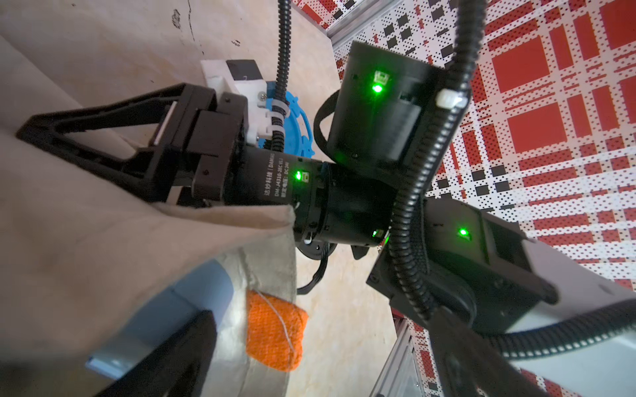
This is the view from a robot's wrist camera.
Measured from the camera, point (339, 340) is 14.1 in away.
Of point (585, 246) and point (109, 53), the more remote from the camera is point (585, 246).
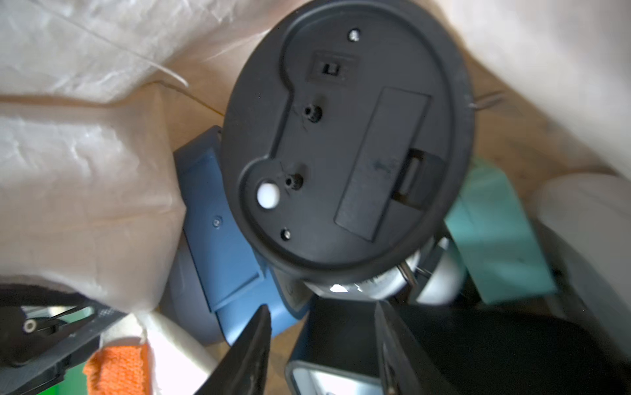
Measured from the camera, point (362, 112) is 3.7 in away.
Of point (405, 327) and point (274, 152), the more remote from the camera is point (274, 152).
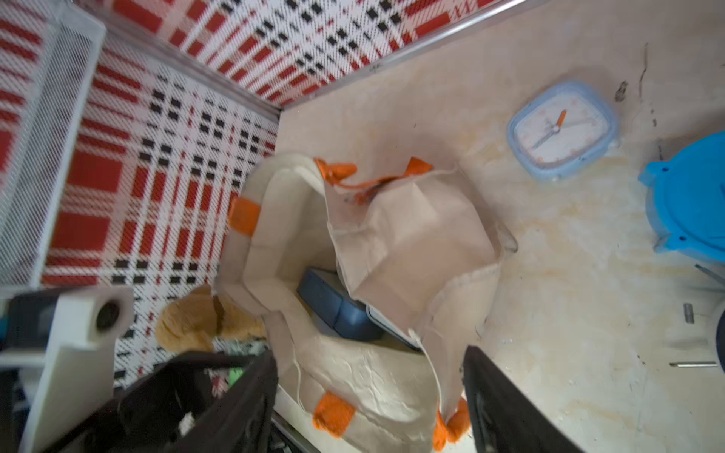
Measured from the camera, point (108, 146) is 20.5 in away.
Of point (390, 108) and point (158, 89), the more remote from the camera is point (158, 89).
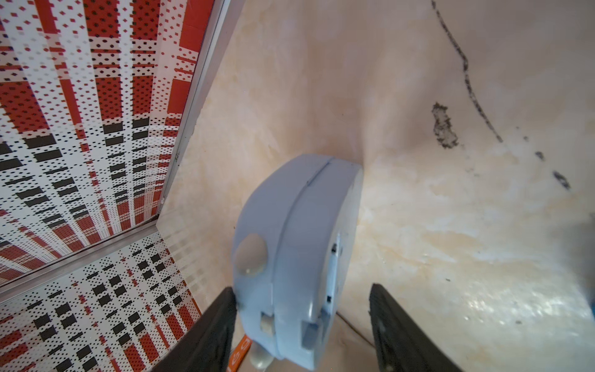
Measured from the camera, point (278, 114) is 7.1 in away.
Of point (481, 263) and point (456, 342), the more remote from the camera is point (456, 342).
